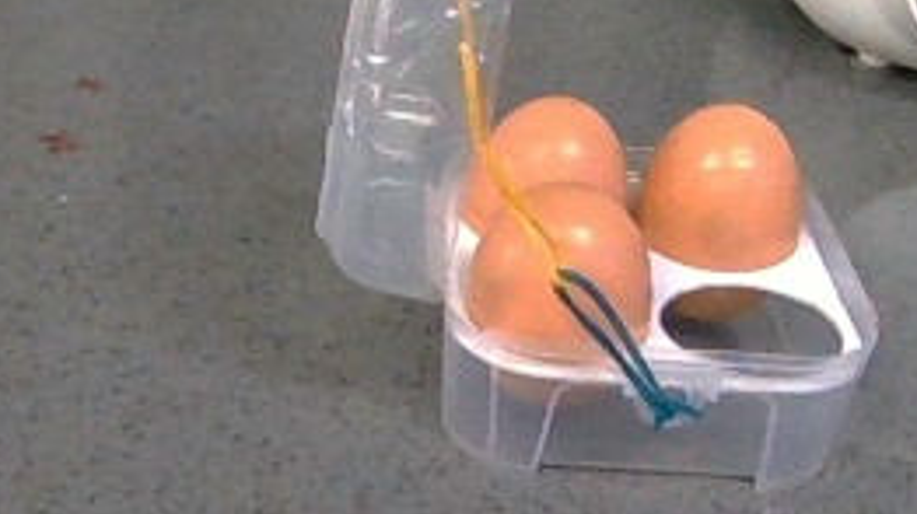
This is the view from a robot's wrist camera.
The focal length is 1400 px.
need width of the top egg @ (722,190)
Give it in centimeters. roughly 3.8 cm
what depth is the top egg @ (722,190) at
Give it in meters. Around 0.337 m.
